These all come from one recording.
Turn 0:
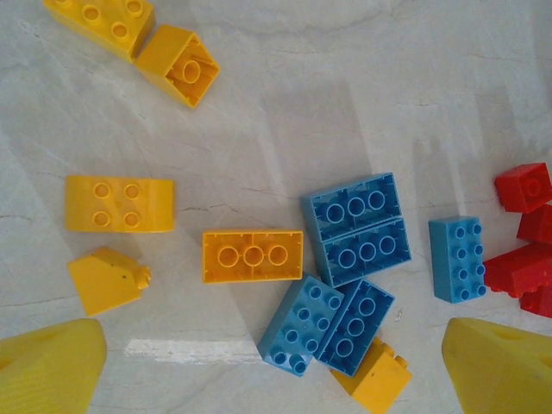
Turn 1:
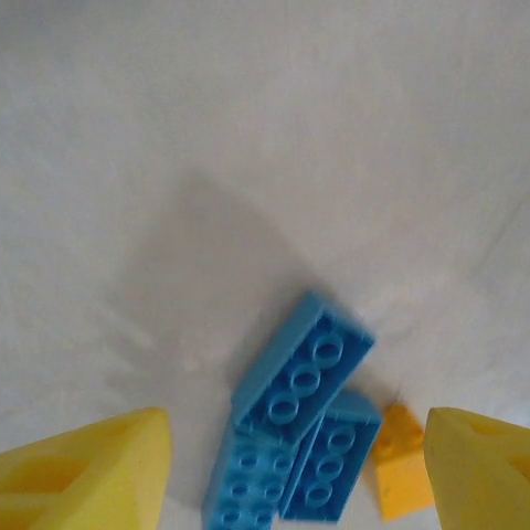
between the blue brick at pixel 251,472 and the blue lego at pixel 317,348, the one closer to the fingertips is the blue lego.
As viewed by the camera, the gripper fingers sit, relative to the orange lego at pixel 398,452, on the left.
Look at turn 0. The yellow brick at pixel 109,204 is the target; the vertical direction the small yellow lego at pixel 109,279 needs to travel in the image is up.
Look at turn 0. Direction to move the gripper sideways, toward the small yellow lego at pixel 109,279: left.
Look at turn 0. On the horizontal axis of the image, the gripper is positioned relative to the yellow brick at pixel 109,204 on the right.
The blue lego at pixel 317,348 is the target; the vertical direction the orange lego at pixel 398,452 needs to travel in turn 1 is up.
